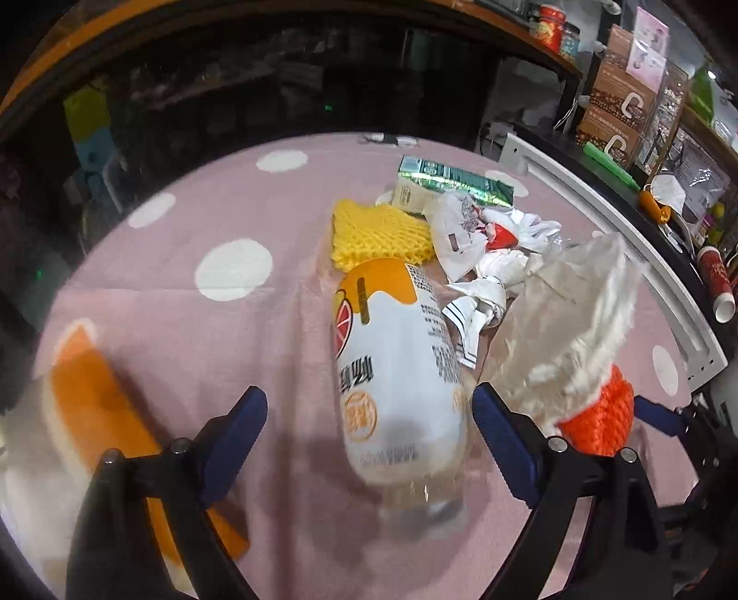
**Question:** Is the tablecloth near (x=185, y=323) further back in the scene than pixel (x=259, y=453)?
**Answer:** Yep

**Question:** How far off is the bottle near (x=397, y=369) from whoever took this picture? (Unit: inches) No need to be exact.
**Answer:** Around 4 inches

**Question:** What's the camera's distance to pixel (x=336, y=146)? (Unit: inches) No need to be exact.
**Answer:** Around 14 inches

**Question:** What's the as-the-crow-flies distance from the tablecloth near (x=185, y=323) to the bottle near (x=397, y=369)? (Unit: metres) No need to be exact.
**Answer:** Around 0.16 metres

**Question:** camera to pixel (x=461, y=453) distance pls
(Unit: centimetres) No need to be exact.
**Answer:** Around 10 centimetres

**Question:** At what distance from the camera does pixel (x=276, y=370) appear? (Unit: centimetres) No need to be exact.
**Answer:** Around 17 centimetres

